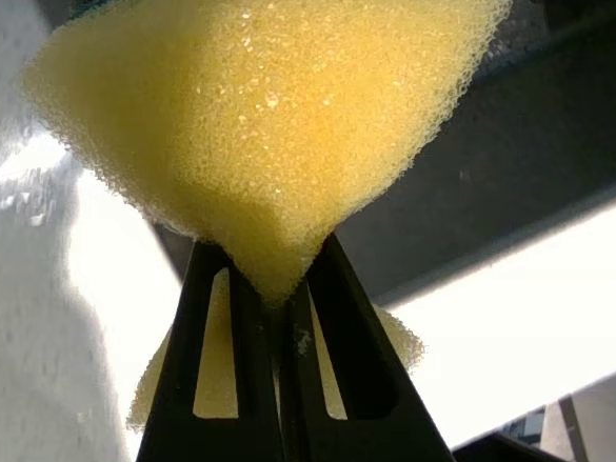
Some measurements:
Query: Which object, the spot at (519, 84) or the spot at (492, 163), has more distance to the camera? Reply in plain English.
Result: Of the spot at (519, 84) and the spot at (492, 163), the more distant from the viewpoint is the spot at (519, 84).
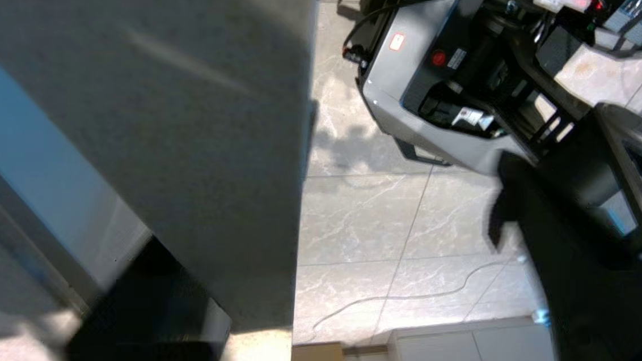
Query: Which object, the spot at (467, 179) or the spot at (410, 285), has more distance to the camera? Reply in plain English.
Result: Of the spot at (467, 179) and the spot at (410, 285), the more distant from the viewpoint is the spot at (410, 285).
